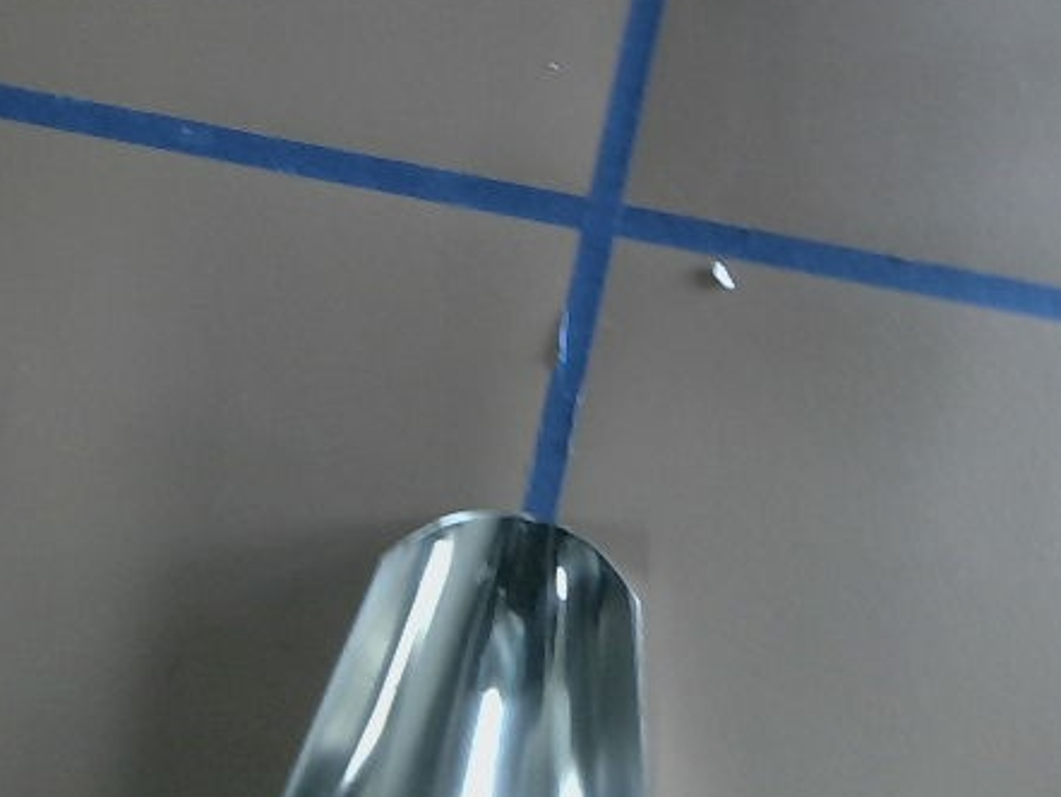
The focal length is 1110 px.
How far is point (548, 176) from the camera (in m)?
0.323
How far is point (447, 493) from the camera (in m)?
0.316
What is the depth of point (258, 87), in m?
0.323
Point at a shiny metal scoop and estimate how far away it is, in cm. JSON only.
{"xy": [474, 742], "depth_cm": 29.0}
